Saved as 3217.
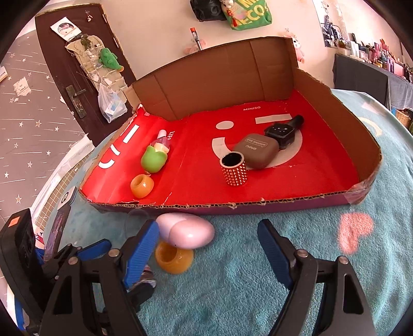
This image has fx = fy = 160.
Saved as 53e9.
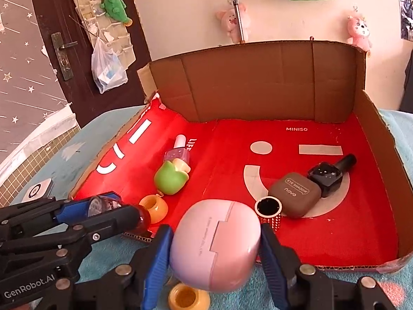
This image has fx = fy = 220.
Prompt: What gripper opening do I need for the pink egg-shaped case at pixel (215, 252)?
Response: approx. 42 millimetres

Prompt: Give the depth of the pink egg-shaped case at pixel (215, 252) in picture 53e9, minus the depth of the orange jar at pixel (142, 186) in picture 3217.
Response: -109 millimetres

